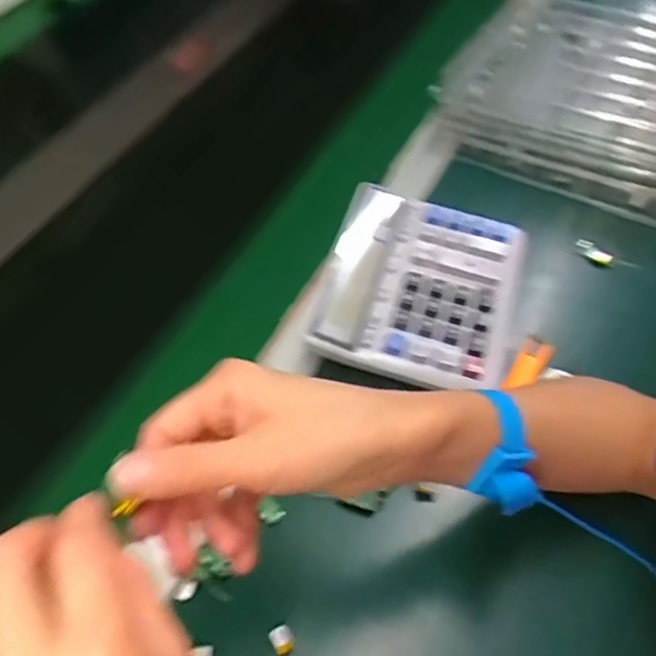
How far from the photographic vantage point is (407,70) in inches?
24.78

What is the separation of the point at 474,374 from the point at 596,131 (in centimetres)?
27.3

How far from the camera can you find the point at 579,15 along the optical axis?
0.698 m

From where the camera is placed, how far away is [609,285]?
1.775 feet

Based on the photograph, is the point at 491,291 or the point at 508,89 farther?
the point at 508,89

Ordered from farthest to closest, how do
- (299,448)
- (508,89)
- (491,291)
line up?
1. (508,89)
2. (491,291)
3. (299,448)

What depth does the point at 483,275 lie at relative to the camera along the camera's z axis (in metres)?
0.523

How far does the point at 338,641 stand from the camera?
44.2cm

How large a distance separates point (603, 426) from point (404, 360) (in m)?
0.153

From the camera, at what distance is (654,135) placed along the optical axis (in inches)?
21.48

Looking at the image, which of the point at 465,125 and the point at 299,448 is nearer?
the point at 299,448

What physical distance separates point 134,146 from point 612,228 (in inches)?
24.20

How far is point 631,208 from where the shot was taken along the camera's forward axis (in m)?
0.594

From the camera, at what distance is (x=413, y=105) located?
0.656 m

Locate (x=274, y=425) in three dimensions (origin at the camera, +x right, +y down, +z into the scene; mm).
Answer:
(-22, 40, 257)

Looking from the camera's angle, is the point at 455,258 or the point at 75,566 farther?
the point at 455,258

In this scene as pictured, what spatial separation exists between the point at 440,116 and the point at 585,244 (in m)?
0.198

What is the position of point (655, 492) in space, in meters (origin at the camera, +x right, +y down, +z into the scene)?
(0.203, 0.102, 0.384)

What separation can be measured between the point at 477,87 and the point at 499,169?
87 millimetres

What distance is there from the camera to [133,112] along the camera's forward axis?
0.826m

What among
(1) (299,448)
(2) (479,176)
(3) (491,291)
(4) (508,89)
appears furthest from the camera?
(2) (479,176)

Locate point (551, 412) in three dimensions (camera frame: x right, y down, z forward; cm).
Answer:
(13.7, 5.2, 37.8)

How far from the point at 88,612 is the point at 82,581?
0.011m
